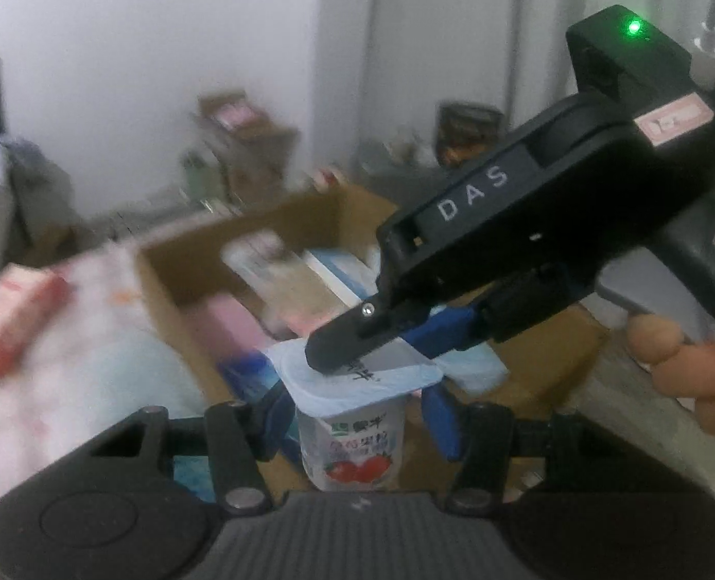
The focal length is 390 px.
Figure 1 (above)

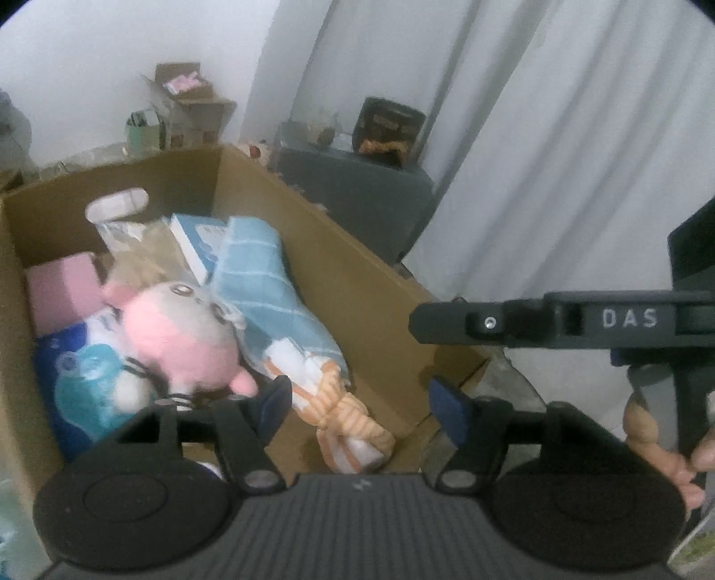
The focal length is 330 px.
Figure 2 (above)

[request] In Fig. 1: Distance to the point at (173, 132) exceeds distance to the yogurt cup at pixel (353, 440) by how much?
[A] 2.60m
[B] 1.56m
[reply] B
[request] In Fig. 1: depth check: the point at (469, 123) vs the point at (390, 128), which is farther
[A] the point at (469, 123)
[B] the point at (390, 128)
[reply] B
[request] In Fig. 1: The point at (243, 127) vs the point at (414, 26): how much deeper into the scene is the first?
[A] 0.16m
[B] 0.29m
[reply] B
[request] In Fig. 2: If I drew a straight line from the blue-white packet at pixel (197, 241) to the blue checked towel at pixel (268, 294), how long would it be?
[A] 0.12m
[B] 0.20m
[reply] A
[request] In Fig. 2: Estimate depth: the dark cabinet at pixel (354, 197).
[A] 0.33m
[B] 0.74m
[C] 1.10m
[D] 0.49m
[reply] C
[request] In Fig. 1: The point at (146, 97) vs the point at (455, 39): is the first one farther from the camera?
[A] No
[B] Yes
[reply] B
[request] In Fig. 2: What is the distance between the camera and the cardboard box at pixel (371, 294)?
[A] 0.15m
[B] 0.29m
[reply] B
